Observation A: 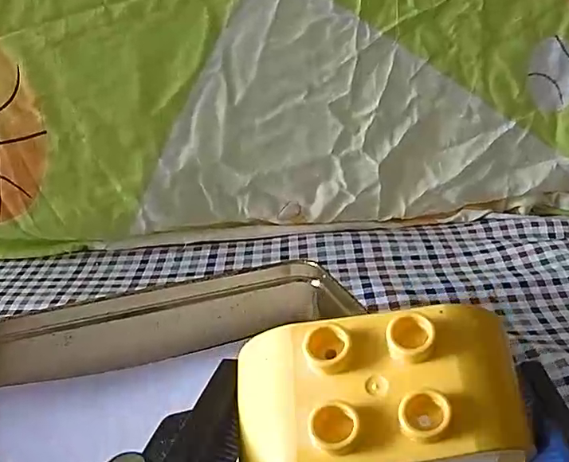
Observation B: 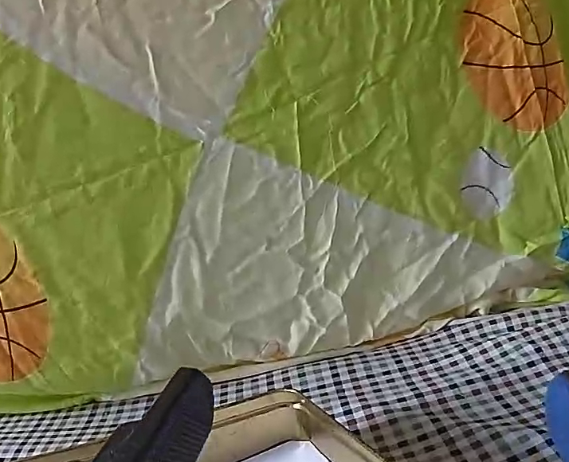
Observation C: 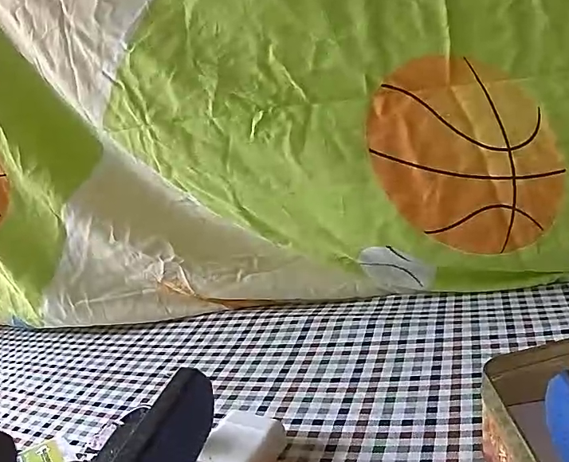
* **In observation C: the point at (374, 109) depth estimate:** 36 cm
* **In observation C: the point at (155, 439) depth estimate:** 9 cm
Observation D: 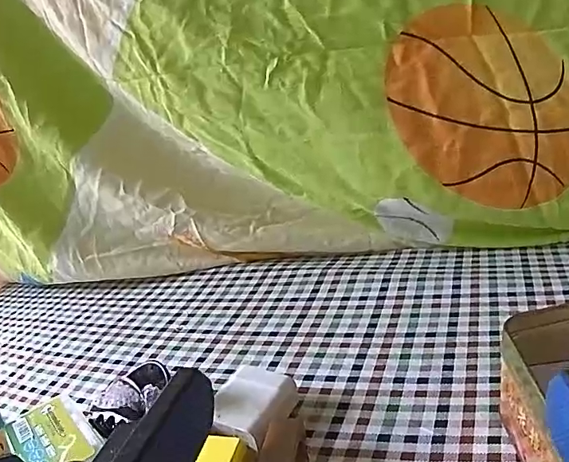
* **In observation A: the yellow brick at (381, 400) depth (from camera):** 8 cm
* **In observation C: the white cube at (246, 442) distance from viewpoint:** 25 cm
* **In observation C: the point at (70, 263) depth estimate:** 48 cm
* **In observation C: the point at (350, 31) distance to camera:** 35 cm
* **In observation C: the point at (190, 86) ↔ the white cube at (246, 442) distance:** 28 cm
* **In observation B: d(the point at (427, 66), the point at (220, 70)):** 19 cm
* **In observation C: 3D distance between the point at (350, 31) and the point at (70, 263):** 35 cm
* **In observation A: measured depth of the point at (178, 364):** 26 cm
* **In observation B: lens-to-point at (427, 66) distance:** 42 cm
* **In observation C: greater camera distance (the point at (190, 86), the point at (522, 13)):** the point at (190, 86)
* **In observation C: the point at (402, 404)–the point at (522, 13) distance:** 30 cm
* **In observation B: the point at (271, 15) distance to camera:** 39 cm
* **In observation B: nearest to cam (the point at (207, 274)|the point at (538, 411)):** the point at (538, 411)
